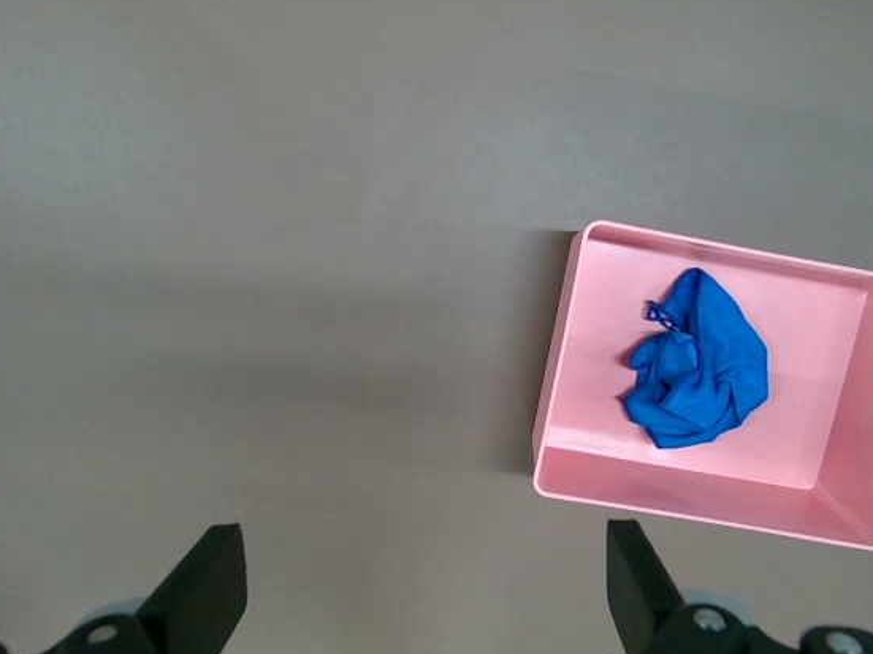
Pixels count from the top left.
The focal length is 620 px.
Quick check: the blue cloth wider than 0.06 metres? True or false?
true

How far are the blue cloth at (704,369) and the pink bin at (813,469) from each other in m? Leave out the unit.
0.184

